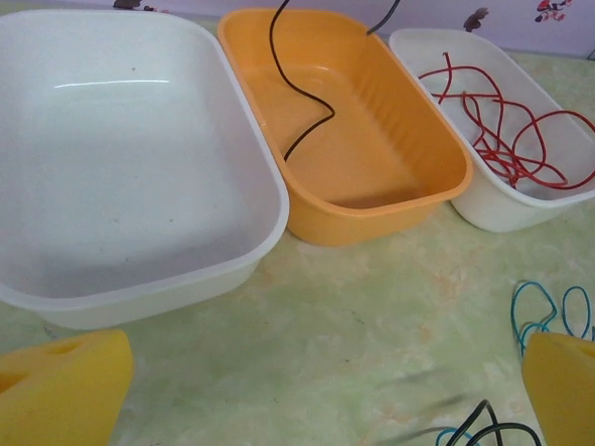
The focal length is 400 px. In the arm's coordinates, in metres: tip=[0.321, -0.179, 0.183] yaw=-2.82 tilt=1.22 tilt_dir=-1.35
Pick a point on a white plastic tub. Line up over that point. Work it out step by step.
White plastic tub: pixel (144, 203)
Where the gripper would land: (245, 442)
Error right in the image ≈ -0.096 m
Error up in the image ≈ 0.145 m
Image right, in the arm's axes = (cos(yaw), sin(yaw)) = (cos(-2.82), sin(-2.82)) = (-0.949, -0.316)
Image up, in the arm's axes = (-sin(yaw), cos(yaw)) = (0.316, -0.949)
Move = error right × image right + error up × image up = -0.096 × (-0.949, -0.316) + 0.145 × (0.316, -0.949) = (0.137, -0.107) m
New position = tip + move = (0.321, -0.179) + (0.137, -0.107) = (0.458, -0.286) m
Length of the move = √(0.137² + (-0.107)²) = 0.174 m
Already lined up (within 0.02 m)? 0.174 ≥ 0.02, so no
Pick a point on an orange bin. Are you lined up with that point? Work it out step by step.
Orange bin: pixel (369, 173)
Where the gripper would land: (245, 442)
Error right in the image ≈ 0.082 m
Error up in the image ≈ 0.221 m
Image right, in the arm's axes = (cos(yaw), sin(yaw)) = (cos(-2.82), sin(-2.82)) = (-0.949, -0.316)
Image up, in the arm's axes = (-sin(yaw), cos(yaw)) = (0.316, -0.949)
Move = error right × image right + error up × image up = 0.082 × (-0.949, -0.316) + 0.221 × (0.316, -0.949) = (-0.008, -0.236) m
New position = tip + move = (0.321, -0.179) + (-0.008, -0.236) = (0.313, -0.415) m
Length of the move = √((-0.008)² + (-0.236)²) = 0.236 m
Lined up (within 0.02 m)? 0.236 ≥ 0.02, so no
